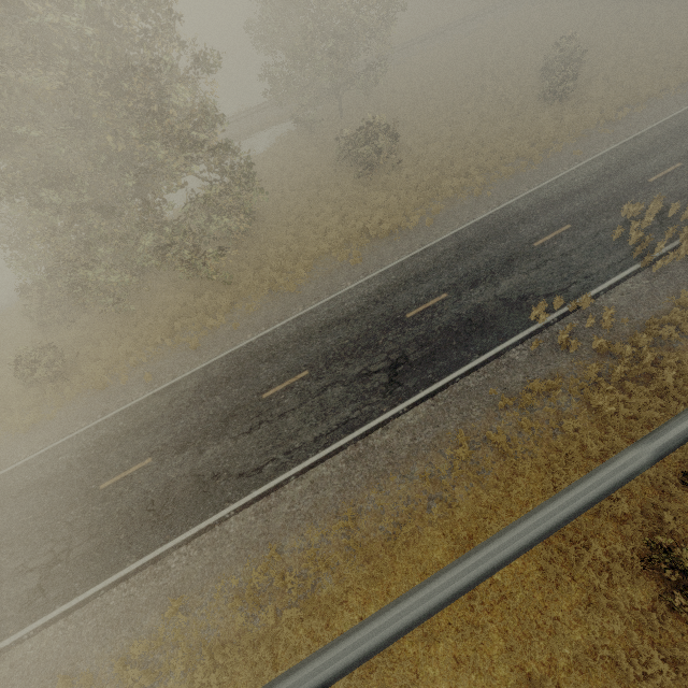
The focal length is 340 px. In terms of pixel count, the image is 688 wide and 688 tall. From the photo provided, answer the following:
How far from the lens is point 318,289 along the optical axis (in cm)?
1873

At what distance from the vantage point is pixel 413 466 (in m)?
12.2

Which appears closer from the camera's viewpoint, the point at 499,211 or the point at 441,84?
the point at 499,211

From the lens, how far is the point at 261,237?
23328 millimetres

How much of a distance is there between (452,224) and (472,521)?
15.3 m

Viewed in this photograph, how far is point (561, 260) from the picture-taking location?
15.9m

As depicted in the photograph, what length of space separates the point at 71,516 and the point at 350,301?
1474 centimetres

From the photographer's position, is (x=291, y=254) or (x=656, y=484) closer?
(x=656, y=484)

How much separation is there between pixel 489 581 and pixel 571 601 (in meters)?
2.05

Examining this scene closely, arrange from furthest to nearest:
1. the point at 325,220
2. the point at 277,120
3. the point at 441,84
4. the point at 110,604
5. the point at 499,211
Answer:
the point at 277,120
the point at 441,84
the point at 325,220
the point at 499,211
the point at 110,604

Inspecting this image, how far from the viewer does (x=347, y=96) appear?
34844 millimetres

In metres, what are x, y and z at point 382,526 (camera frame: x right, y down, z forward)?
(1.25, 5.96, 11.26)

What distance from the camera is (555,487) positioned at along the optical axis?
1101cm

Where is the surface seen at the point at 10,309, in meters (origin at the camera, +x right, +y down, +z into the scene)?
(-23.48, -2.46, 24.20)

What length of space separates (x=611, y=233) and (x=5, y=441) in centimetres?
3107

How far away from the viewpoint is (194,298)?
68.8ft

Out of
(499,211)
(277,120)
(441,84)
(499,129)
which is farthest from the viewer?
(277,120)

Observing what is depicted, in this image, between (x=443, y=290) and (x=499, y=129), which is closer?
(x=443, y=290)

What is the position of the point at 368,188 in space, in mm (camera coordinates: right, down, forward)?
(1656, -10633, 23547)

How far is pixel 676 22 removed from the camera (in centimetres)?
2850

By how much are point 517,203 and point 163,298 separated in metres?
21.4

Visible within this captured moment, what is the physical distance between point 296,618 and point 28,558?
422 inches
